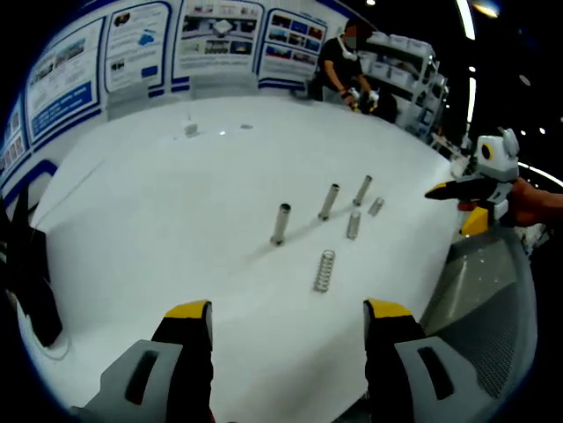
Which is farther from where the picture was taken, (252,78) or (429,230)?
(252,78)

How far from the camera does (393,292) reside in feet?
0.651

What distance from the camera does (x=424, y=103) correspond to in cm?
194.3

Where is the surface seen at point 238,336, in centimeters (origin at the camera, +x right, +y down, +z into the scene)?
(-4.2, 11.1, 14.2)

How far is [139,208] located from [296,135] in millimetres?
453

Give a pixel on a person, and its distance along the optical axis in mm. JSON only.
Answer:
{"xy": [344, 63], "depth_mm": 1079}

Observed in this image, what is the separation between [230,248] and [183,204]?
0.107m

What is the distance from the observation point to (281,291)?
0.184 meters

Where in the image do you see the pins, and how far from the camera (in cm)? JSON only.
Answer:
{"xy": [329, 202], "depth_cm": 24.9}

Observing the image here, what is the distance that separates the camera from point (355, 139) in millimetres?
624

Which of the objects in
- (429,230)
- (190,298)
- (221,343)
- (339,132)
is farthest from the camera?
(339,132)

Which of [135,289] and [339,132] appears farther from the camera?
[339,132]

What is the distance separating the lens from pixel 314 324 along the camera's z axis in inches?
6.38

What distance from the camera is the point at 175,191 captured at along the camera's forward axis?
26.1 cm

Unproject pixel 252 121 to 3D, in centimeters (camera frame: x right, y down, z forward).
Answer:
(-10.6, -31.7, 56.4)

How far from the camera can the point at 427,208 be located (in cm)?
37.1

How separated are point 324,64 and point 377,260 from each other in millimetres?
1549

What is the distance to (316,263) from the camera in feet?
0.712

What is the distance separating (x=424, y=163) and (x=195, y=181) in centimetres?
93.4
